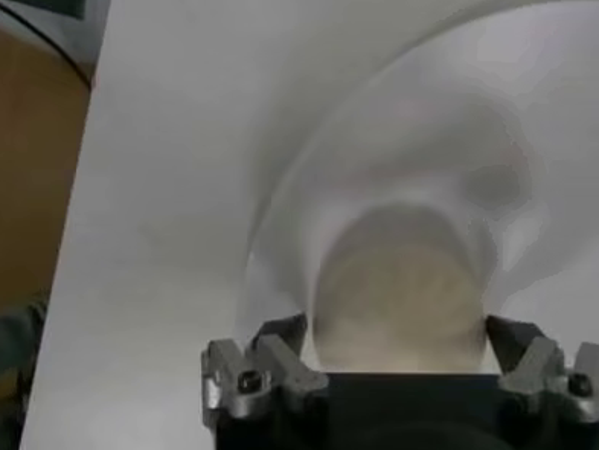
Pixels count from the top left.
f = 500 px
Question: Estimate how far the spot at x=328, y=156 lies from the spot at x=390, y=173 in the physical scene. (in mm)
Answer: 31mm

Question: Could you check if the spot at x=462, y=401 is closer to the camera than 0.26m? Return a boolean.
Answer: True

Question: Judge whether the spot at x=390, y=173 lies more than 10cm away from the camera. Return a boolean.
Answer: True

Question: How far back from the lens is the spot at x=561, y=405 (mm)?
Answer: 146mm

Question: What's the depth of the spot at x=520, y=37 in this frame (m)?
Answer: 0.208m

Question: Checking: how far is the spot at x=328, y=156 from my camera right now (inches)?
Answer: 9.0in

